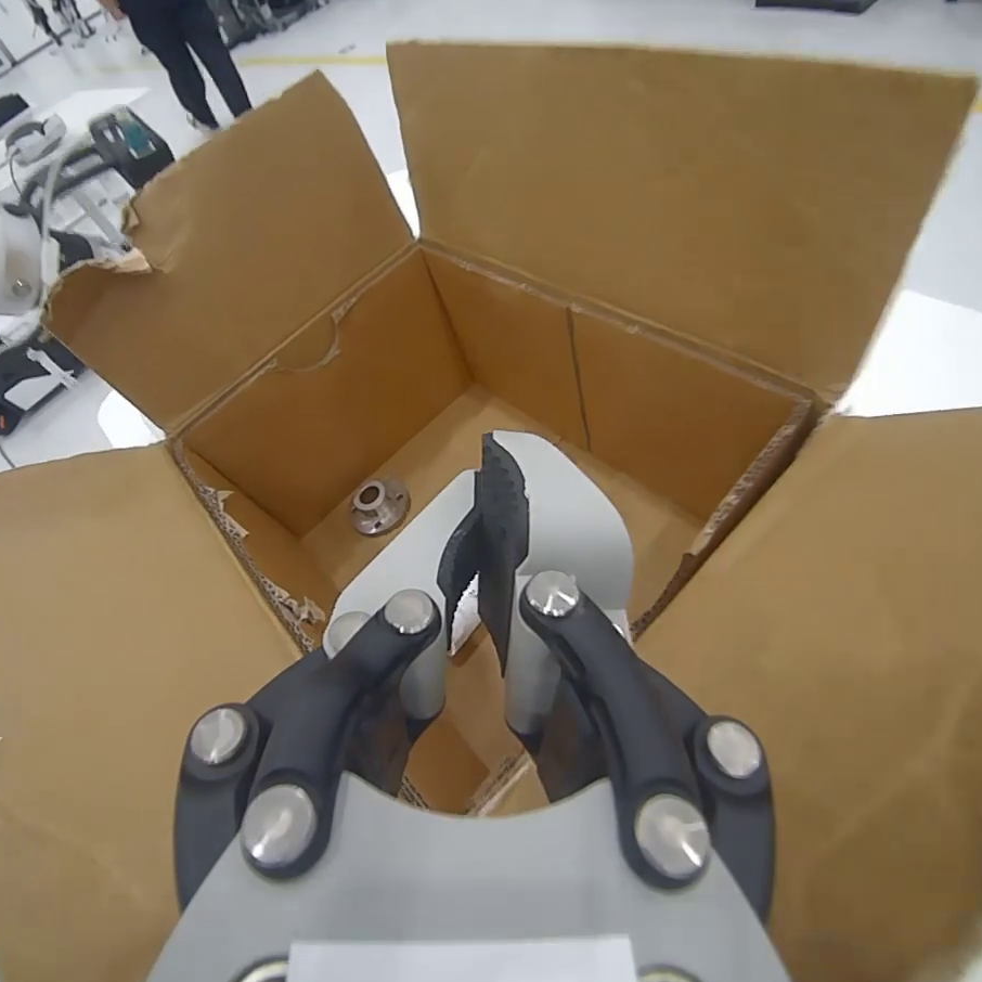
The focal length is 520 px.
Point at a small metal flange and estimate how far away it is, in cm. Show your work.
Position in the image: (379, 509)
Edge pixels: (351, 508), (409, 508)
Size in the image = 409 - 351 = 58 px
True size ≈ 4.7 cm
Depth = focal length · true size / size in the image = 520 · 4.7 / 58 = 42.1 cm
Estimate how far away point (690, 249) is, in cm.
22.9
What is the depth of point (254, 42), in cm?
403.3
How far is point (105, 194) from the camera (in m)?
1.73
